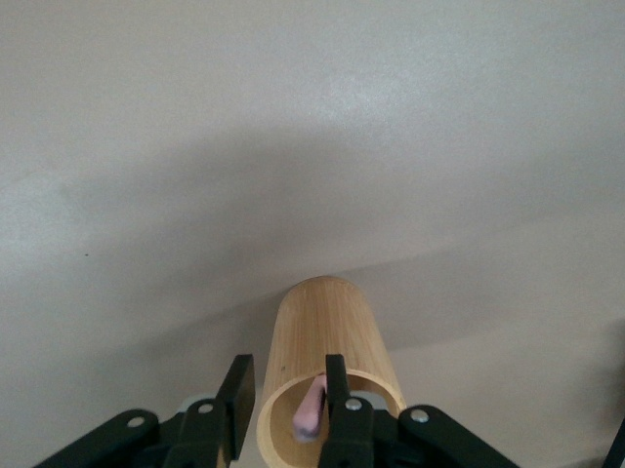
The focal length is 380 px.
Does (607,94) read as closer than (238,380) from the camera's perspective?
No

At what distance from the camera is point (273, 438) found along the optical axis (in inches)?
8.52

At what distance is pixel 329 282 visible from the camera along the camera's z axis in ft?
0.977

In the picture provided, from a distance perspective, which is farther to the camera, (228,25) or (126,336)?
(126,336)

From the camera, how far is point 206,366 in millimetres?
330

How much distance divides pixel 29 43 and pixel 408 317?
0.348 m

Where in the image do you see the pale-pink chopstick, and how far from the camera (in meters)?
(311, 415), 0.157 meters

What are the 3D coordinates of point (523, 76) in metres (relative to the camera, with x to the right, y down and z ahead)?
(0.149, -0.114, 0.268)

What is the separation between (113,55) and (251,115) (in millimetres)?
104

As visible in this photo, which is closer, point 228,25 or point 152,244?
point 228,25

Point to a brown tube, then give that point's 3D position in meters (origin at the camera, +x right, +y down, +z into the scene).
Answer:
(327,337), at (0.008, 0.062, 0.229)

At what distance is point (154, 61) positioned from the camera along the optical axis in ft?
0.867

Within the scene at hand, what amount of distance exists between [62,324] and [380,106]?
12.42 inches

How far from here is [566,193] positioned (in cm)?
29.1

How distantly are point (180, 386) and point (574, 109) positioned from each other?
15.36 inches

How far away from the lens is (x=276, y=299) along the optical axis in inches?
12.36

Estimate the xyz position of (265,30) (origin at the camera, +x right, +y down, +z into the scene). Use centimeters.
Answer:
(-3.4, -14.2, 25.9)

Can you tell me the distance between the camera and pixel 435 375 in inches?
13.17

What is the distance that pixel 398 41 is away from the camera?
0.261 m
